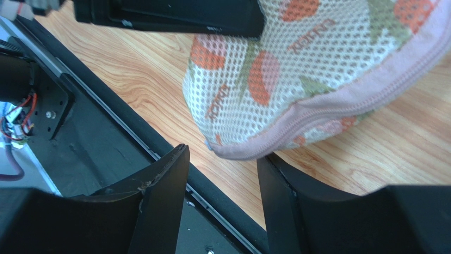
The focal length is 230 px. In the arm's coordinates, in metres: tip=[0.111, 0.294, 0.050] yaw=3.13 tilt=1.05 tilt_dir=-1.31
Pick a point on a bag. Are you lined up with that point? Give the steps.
Bag: at (317, 58)
Where the gripper would land, going straight down: (221, 152)
Offset right in the picture: about 0.063 m
Offset up in the picture: about 0.039 m
Picture right, in the arm's axes = (cos(yaw), sin(yaw)) = (cos(3.13), sin(3.13)) = (-1.000, 0.012)
Picture up, in the arm's axes = (-sin(yaw), cos(yaw)) = (-0.012, -1.000)
Move = offset right * picture right + offset up * picture up = 0.063 * (-1.000, 0.012) + 0.039 * (-0.012, -1.000) = (-0.063, -0.038) m
Goal = tip + move = (0.111, 0.294) + (-0.063, -0.038) = (0.048, 0.256) m
Distance to move = sqrt((-0.063)^2 + (-0.038)^2) = 0.074 m
Lined up (within 0.02 m)? 0.074 >= 0.02, so no
